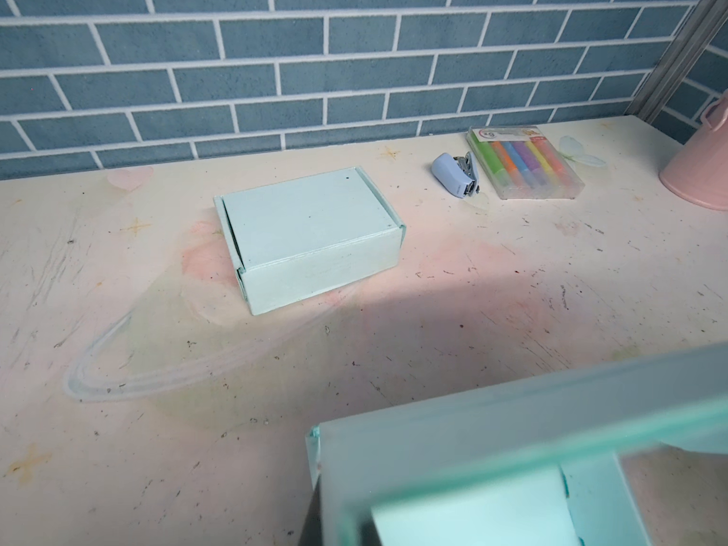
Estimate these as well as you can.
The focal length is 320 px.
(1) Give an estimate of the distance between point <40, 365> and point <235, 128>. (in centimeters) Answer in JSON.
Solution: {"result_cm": 34.8}
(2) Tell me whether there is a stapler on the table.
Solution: Yes, there is.
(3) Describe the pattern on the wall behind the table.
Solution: Brick pattern with pale lines
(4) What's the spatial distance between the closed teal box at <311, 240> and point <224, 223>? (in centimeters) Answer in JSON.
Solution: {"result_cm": 8.1}
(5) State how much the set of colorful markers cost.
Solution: Can't tell from the photo
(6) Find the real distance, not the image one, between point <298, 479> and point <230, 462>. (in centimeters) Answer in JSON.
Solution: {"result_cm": 4.7}
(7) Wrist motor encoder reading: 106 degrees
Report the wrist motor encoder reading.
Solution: 106 degrees
